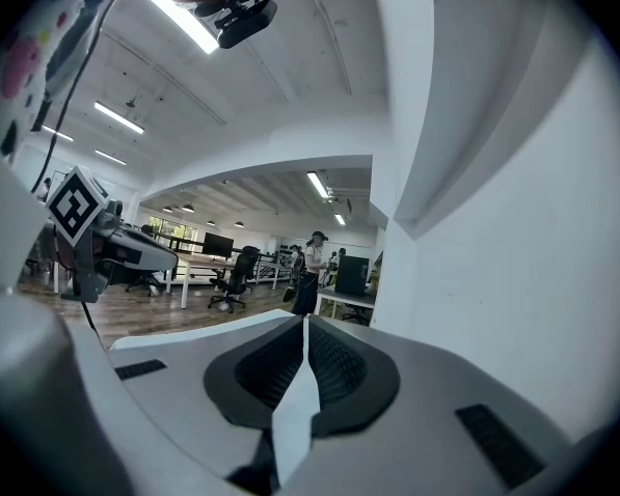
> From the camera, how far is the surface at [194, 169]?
249 centimetres.
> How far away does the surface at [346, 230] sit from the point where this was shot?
509 centimetres.
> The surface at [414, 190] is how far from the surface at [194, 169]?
357 centimetres.
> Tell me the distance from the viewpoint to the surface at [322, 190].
371 centimetres.
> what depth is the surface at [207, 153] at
240 centimetres.
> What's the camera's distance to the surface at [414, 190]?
63 centimetres.
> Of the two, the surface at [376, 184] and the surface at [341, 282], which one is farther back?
The surface at [341, 282].
